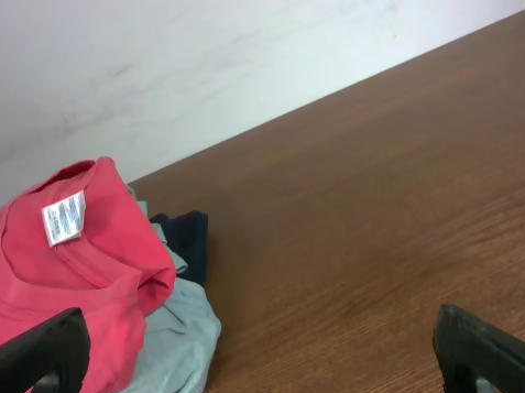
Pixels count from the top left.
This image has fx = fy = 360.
(1) How far should the hand move laterally to line up with the white label at x=63, y=214? A rough figure will do. Tell me briefly.
Solution: About 0.15 m to the left, I think.
(2) Give the along-axis distance from the fingertip plane to the fabric at x=2, y=281. A rough figure will do. Tell me briefly.
Solution: About 0.12 m along the axis.
(3) How much does the wrist need to advance for the fingertips to be even with the white label at x=63, y=214? A rough figure will do. Tell me briefly.
Solution: 0.17 m ahead.
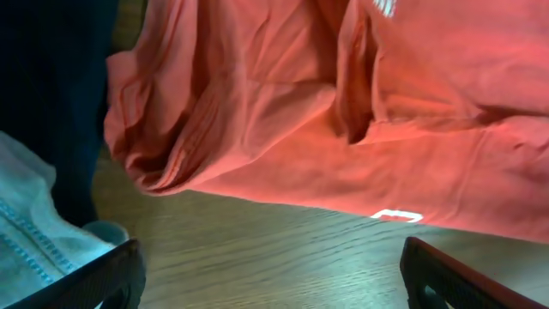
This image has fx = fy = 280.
(4) How far should the hand move laterally to line up with the fabric at x=357, y=106? A rough figure will do. Tell me briefly.
Solution: About 0.06 m to the right, I think.
(5) Give the along-axis distance from the fingertip plane to the fabric at x=357, y=106. A rough figure will do. Tell me briefly.
Solution: About 0.12 m along the axis.
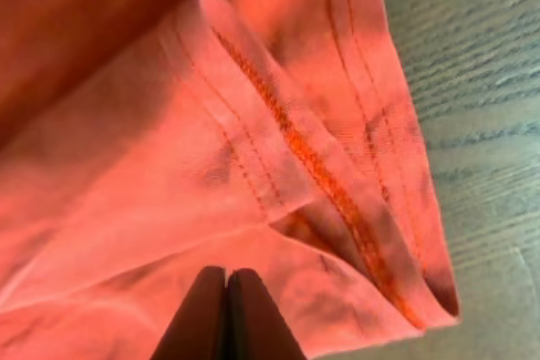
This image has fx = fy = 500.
(6) How far should the hand move laterally to line up with the fabric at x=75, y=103? A rough figure will do. Tell me briefly.
Solution: About 0.05 m to the left, I think.
(7) Give the along-axis distance from the fingertip plane to the fabric. A rough figure will do. Tell me briefly.
Solution: About 0.08 m along the axis.
